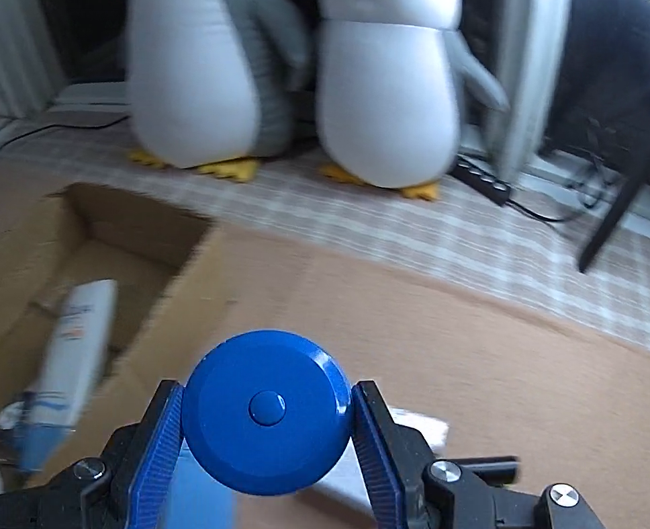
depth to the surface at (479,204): 35 centimetres.
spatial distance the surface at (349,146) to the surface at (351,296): 13 centimetres.
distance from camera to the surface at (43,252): 28 centimetres.
